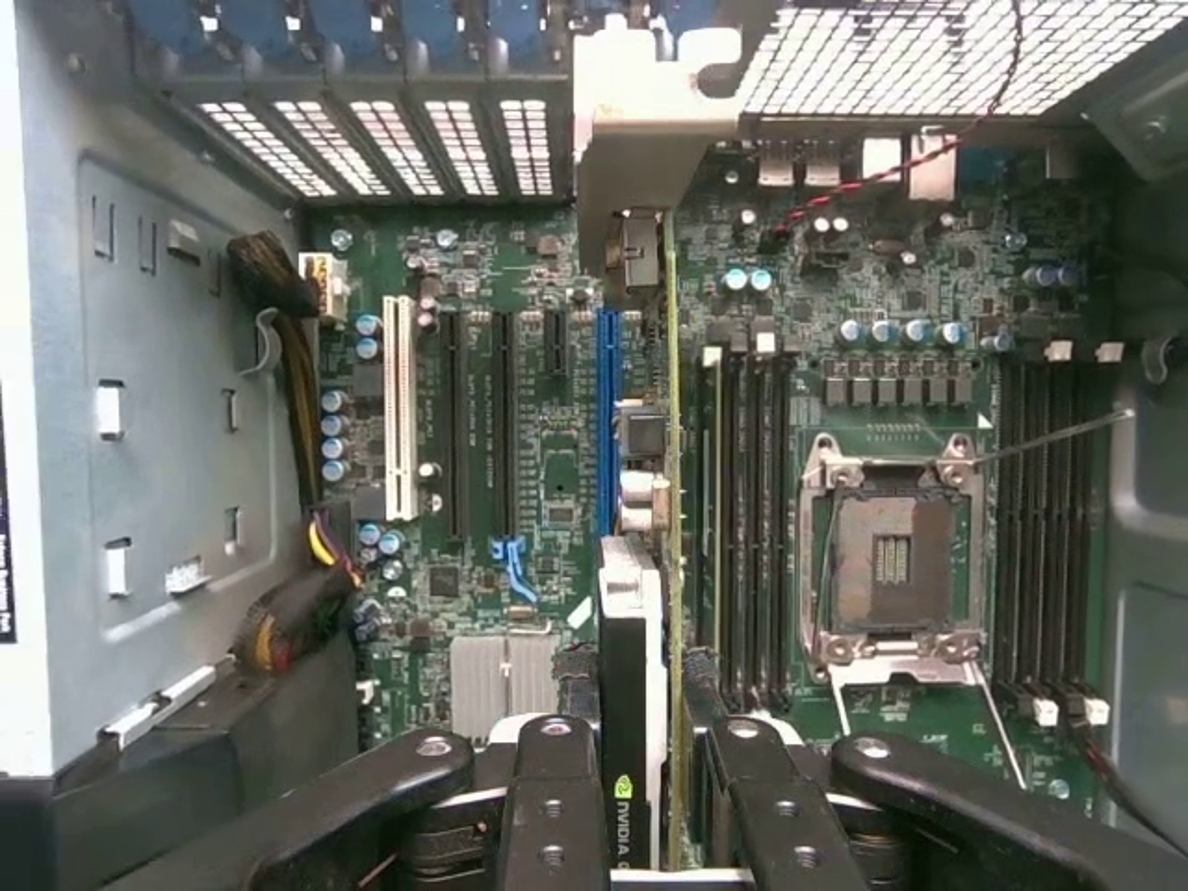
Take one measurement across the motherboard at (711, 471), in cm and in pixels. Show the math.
Actual span: about 31.4 cm
Edge pixels: (326, 462), (1101, 482)
Span in pixels = sqrt((1101 - 326)^2 + (482 - 462)^2) = 775 px
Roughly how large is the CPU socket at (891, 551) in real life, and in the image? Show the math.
Actual span: about 8.6 cm
Edge pixels: (891, 459), (891, 674)
Span in pixels = 674 - 459 = 215 px
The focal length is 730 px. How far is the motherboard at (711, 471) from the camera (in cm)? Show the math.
Distance from the camera = focal length * actual span / span in pixels = 730 * 31.4 / 775 = 29.6 cm
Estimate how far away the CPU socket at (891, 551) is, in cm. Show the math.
Distance from the camera = focal length * actual span / span in pixels = 730 * 8.6 / 215 = 29.2 cm
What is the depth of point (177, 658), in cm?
20.0
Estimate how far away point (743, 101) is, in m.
0.243
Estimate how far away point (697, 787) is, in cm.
11.2
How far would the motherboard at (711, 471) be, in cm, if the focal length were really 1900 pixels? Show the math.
Distance from the camera = focal length * actual span / span in pixels = 1900 * 31.4 / 775 = 77.0 cm
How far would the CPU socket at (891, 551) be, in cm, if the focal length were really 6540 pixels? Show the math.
Distance from the camera = focal length * actual span / span in pixels = 6540 * 8.6 / 215 = 261.6 cm
